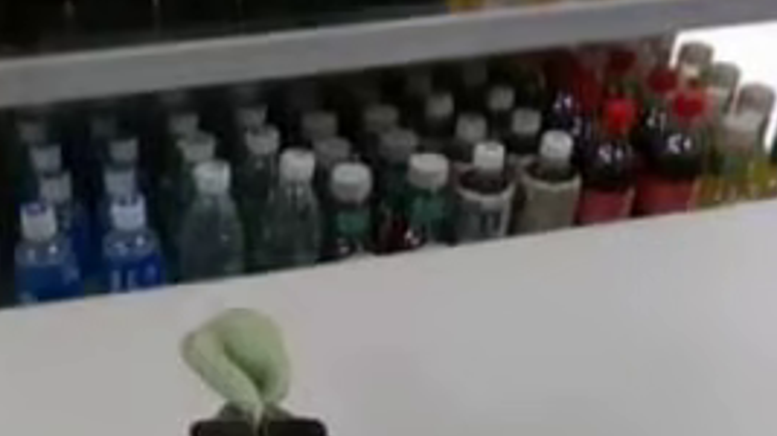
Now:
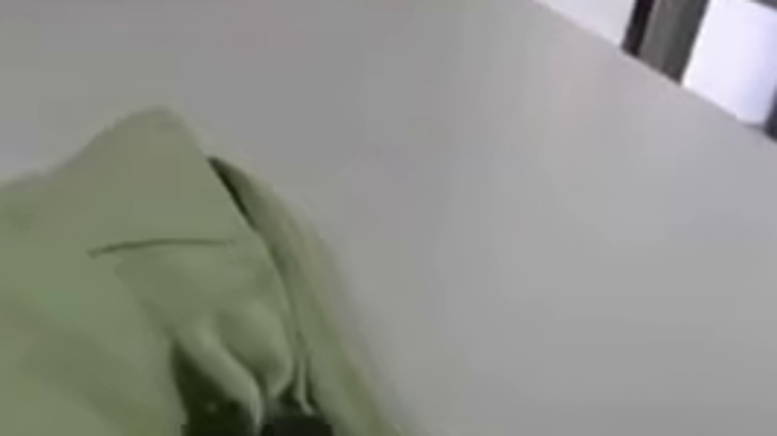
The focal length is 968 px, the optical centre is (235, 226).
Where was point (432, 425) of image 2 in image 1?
out of view
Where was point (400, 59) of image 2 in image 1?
out of view
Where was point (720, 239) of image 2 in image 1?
out of view
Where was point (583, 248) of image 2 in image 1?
out of view
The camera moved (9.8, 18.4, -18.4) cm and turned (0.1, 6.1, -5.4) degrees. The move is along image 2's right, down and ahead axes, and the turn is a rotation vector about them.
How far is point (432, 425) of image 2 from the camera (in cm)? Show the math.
Same point in image 1: out of view, so can't triangulate
Estimated depth ≈ 24.8 cm
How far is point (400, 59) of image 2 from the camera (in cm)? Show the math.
Same point in image 1: out of view, so can't triangulate
Estimated depth ≈ 48.7 cm
